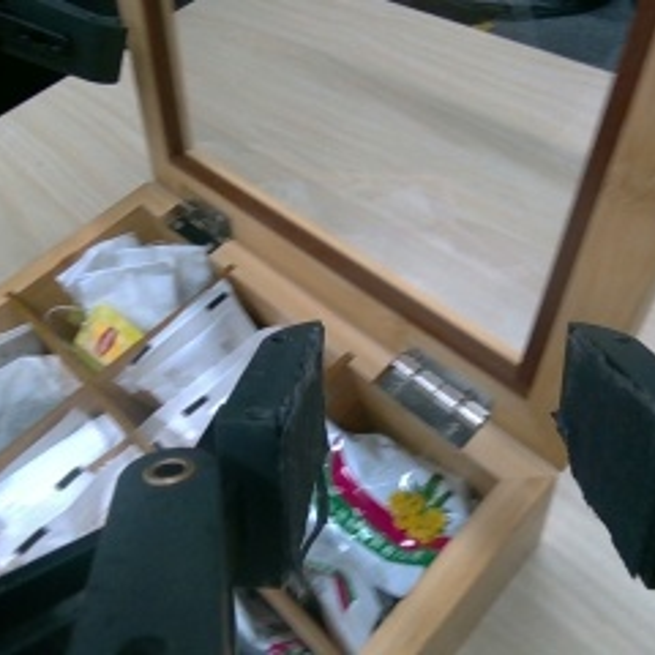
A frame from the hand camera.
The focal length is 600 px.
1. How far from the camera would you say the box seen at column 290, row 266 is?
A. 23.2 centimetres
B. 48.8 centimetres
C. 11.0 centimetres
A.
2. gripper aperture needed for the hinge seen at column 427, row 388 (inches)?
0.7 inches
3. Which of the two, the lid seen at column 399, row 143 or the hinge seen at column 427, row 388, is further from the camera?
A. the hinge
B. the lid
B.
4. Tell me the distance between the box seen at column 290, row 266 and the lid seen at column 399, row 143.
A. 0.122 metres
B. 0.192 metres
B.
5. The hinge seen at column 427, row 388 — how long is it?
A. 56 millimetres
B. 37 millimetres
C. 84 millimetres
B.
